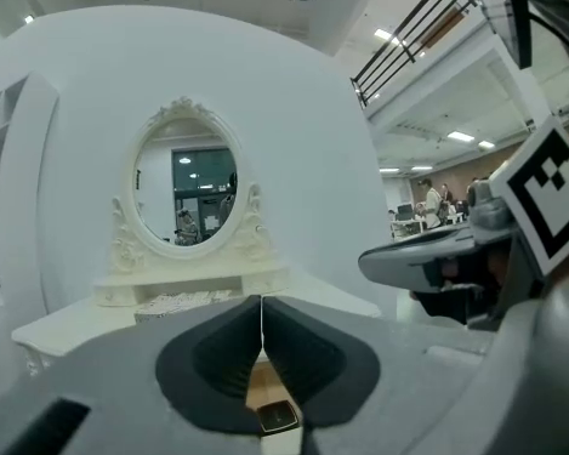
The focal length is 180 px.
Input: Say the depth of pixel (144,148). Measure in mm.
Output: 622 mm
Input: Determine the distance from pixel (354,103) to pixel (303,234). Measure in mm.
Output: 908 mm
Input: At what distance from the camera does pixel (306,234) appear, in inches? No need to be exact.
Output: 33 in
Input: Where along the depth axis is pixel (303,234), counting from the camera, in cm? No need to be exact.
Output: 83 cm
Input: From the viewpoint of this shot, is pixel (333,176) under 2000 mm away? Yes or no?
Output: yes
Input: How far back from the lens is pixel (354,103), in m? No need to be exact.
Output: 0.99 m
